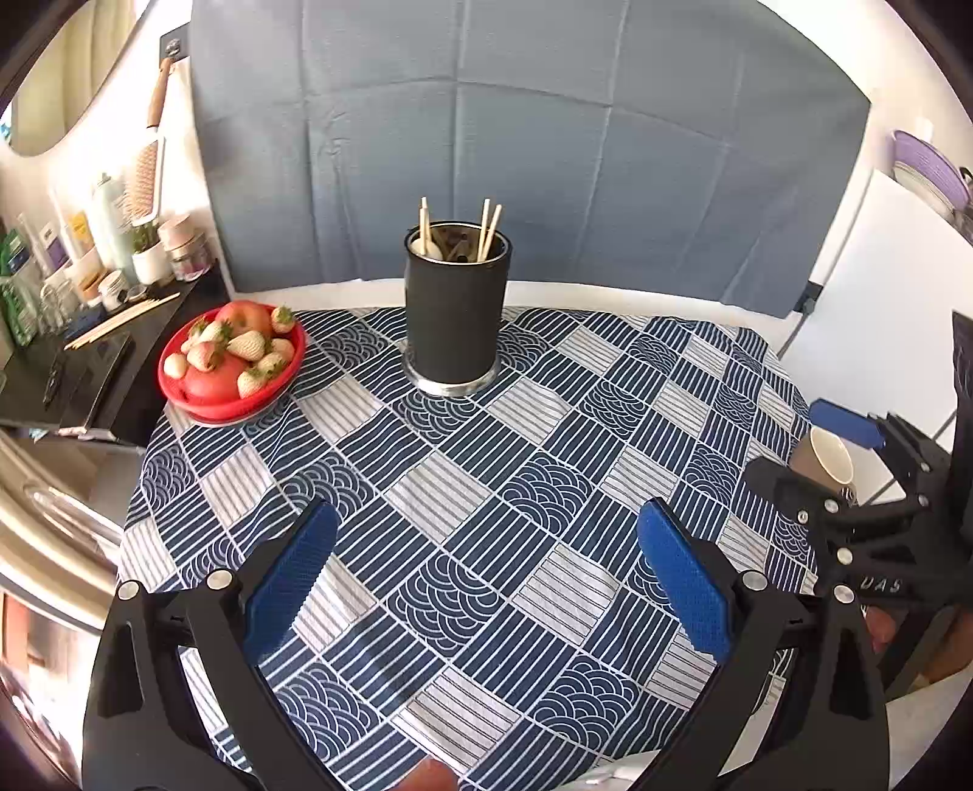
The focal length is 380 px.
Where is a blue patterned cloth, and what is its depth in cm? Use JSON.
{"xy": [488, 619], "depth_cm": 26.4}
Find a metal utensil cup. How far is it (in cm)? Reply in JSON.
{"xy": [454, 300], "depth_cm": 33.4}
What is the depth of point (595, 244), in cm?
53.6
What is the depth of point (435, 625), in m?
0.26
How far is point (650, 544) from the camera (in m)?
0.10
